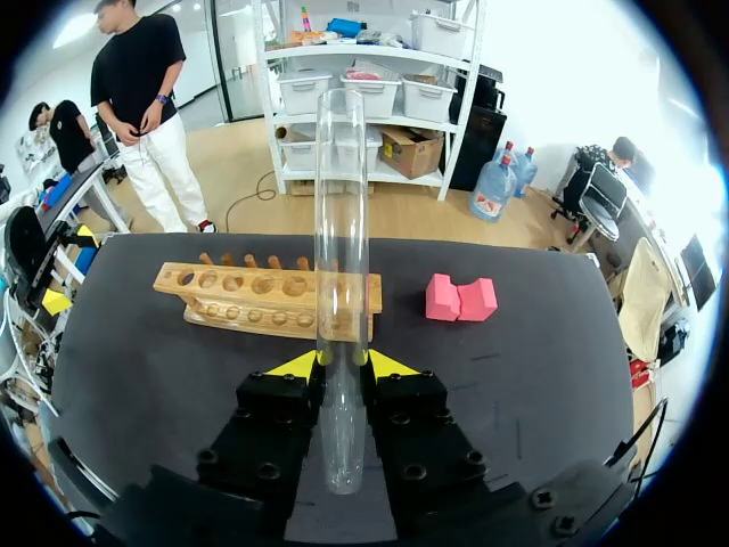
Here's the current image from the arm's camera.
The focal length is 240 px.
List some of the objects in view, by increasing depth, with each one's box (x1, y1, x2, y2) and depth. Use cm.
1. white plastic bin: [335, 125, 383, 173]; 9.2 cm
2. wooden test tube rack: [154, 255, 382, 341]; 19.6 cm
3. pink foam block: [426, 274, 460, 321]; 25.7 cm
4. pink foam block: [457, 278, 498, 321]; 25.9 cm
5. white plastic bin: [341, 76, 401, 119]; 100.1 cm
6. white plastic bin: [278, 71, 333, 115]; 102.1 cm
7. white plastic bin: [403, 79, 457, 122]; 103.3 cm
8. white storage shelf: [273, 100, 458, 133]; 113.7 cm
9. blue water jug: [469, 154, 516, 222]; 128.6 cm
10. cardboard box: [379, 126, 444, 179]; 131.7 cm
11. white plastic bin: [279, 124, 316, 171]; 134.2 cm
12. blue water jug: [514, 147, 538, 198]; 145.5 cm
13. white storage shelf: [281, 158, 443, 187]; 150.3 cm

